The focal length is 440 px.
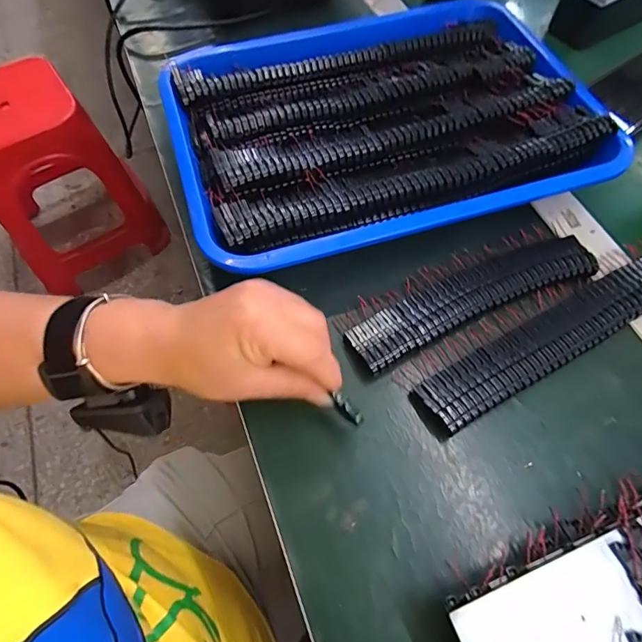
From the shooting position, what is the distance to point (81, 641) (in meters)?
0.20

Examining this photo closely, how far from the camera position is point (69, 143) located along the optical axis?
0.99 m

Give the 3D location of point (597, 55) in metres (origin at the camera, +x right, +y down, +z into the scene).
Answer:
(0.322, -0.310, 0.514)

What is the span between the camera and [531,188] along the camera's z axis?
33.9 centimetres

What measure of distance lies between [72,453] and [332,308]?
38.83 inches

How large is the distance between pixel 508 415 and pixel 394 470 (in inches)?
3.53

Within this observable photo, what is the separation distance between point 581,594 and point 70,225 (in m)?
1.61

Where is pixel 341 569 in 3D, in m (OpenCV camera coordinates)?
(0.012, 0.146, 0.258)

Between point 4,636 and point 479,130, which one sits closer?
point 4,636

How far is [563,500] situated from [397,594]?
0.389ft

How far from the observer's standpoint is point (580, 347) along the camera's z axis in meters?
0.31

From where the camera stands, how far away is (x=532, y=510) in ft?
0.90

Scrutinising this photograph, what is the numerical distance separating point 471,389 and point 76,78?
165.9 centimetres

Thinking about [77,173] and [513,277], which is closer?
[513,277]

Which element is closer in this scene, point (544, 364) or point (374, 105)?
point (544, 364)

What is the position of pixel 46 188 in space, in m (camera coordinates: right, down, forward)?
(-0.932, -0.449, 1.466)

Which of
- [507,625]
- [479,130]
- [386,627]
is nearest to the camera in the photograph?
[507,625]

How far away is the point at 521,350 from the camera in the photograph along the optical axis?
1.026ft

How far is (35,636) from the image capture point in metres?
0.19

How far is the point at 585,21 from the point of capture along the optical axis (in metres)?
0.49

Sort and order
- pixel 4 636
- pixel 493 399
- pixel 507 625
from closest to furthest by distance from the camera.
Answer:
1. pixel 4 636
2. pixel 507 625
3. pixel 493 399

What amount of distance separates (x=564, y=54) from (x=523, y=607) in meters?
0.58

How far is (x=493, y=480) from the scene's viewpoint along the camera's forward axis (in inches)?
11.17
